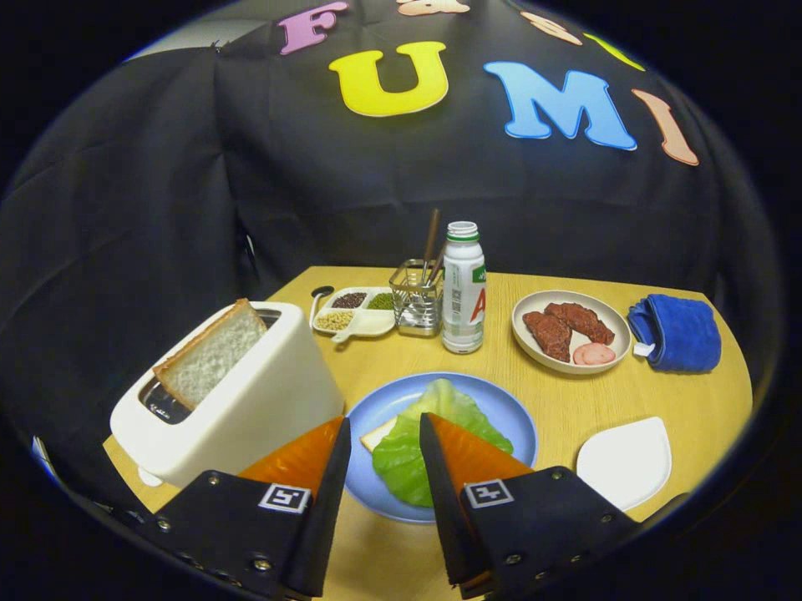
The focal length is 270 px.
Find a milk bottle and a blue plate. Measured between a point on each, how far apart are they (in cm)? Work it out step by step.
Milk bottle: at (464, 287), depth ≈ 33.4 cm
Blue plate: at (510, 413), depth ≈ 26.3 cm
Offset in the image plane ≈ 17.0 cm
Depth offset = 33.4 - 26.3 = 7.1 cm
Total distance = √(offset in the image plane² + depth offset²) = √(17.0² + 7.1²) = 18.4 cm
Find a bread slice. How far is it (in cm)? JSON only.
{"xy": [210, 355], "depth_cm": 18.4}
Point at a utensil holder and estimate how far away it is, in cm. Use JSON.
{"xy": [416, 307], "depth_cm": 43.3}
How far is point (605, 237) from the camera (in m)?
0.496
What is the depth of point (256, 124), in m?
0.587
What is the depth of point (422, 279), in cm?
47.6
